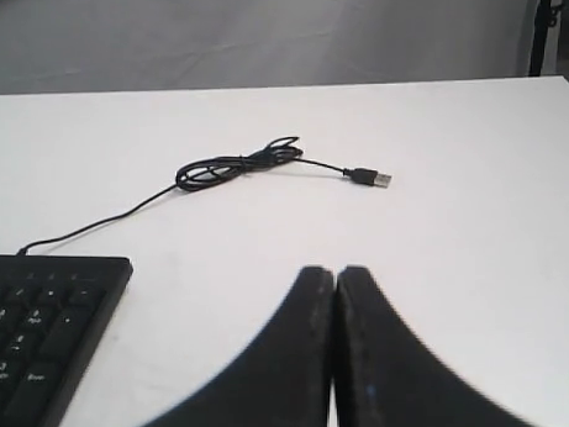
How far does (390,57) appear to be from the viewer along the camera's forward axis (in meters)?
1.119

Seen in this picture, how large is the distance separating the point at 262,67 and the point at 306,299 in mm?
1068

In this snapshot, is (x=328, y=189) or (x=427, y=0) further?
(x=427, y=0)

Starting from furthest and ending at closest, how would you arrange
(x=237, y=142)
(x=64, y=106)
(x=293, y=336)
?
(x=64, y=106), (x=237, y=142), (x=293, y=336)

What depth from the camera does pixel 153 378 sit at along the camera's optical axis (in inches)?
13.90

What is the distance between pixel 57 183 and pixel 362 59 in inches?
28.48

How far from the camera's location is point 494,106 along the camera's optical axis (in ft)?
2.023

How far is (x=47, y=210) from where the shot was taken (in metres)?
0.501

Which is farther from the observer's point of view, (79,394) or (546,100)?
(546,100)

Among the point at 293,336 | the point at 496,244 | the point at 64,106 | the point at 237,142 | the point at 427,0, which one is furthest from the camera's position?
the point at 427,0

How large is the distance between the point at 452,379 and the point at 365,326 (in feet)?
0.056

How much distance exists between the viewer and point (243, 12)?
107.6 centimetres

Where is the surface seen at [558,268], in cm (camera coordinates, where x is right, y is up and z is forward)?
(18.5, -3.7, 40.5)

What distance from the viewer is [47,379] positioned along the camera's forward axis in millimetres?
333

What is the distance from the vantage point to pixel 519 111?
60.3cm

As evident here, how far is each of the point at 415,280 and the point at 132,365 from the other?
182 millimetres

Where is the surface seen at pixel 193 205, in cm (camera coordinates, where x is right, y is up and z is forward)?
(-7.3, 0.7, 49.4)

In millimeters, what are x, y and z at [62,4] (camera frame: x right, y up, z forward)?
(-387, 367, 1079)

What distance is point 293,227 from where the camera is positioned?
46.1 cm

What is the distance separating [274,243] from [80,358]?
0.152m

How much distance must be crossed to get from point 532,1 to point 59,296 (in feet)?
3.312

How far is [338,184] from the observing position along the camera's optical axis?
0.508 meters

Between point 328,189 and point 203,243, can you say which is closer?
point 203,243
